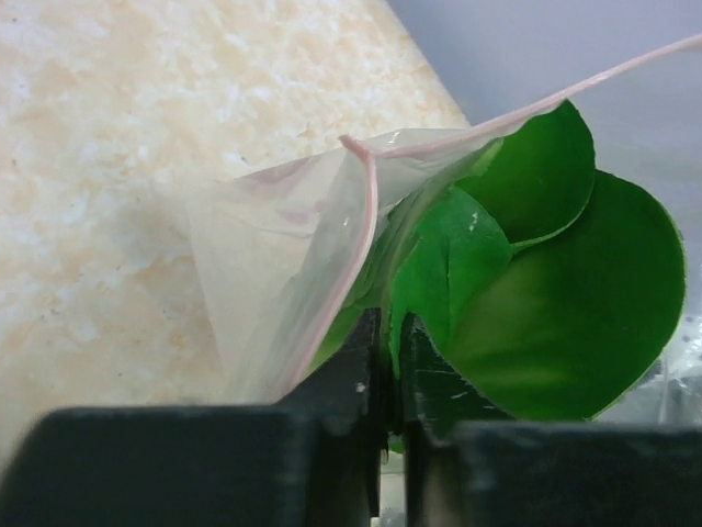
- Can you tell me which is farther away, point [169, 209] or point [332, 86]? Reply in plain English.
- Given point [169, 209] and point [332, 86], the farther one from the lens is point [332, 86].
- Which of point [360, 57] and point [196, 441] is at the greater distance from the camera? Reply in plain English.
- Of point [360, 57] and point [196, 441], the more distant from the viewpoint is point [360, 57].
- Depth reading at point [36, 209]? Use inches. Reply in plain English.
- The depth of point [36, 209] is 12.5 inches.
